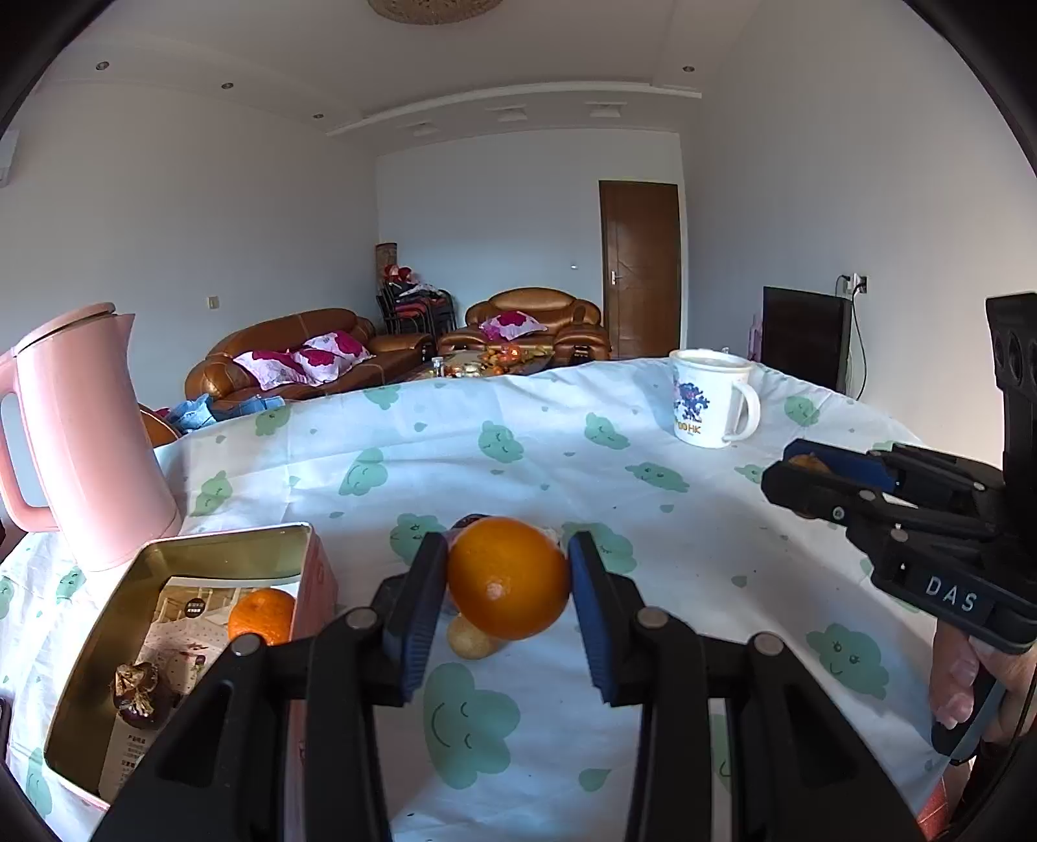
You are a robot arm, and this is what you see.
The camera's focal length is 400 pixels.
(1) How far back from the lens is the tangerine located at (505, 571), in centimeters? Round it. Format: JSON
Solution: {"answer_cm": 10}
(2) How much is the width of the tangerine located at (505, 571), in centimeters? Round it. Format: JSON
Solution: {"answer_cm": 4}
